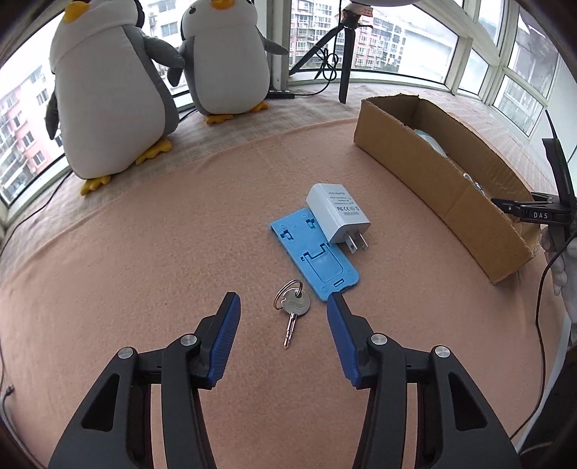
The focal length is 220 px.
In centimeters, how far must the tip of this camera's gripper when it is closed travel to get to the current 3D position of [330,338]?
4.5

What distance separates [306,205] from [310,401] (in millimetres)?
157

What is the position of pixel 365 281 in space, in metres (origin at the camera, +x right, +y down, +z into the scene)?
(0.061, 0.032, 0.158)

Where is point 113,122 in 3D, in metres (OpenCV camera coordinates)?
(-0.200, -0.136, 0.174)

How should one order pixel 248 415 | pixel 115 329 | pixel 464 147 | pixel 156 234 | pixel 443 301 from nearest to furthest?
pixel 248 415, pixel 115 329, pixel 443 301, pixel 156 234, pixel 464 147

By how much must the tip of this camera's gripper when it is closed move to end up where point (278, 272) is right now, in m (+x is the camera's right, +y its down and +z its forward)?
(-0.004, -0.011, 0.030)

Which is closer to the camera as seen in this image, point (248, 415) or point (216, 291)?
point (248, 415)

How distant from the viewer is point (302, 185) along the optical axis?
21.0 cm

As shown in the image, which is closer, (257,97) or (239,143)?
(239,143)

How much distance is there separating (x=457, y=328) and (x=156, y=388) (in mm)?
238

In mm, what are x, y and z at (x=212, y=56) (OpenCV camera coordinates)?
(-92, -236, 203)

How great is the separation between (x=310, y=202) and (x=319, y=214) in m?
0.015

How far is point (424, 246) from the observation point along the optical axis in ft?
0.577

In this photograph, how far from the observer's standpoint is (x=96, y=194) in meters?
0.207

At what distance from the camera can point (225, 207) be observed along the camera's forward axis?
0.632 ft

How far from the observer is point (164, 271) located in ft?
0.515

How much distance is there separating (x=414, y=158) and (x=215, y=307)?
227 mm

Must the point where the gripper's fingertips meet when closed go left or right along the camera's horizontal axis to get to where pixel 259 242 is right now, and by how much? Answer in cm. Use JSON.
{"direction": "left", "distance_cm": 1.9}

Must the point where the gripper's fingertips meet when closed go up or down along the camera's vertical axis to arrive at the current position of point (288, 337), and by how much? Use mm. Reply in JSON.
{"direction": "down", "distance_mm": 29}

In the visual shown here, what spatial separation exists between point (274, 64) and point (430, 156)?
31.9cm

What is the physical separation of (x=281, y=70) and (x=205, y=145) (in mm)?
218

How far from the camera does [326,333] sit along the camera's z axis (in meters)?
0.138

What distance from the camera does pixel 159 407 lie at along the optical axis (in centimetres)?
10.1

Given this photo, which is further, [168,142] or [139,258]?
[168,142]

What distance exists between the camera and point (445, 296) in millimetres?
150

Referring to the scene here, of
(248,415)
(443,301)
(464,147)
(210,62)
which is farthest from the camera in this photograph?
(464,147)

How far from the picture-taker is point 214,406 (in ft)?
0.351
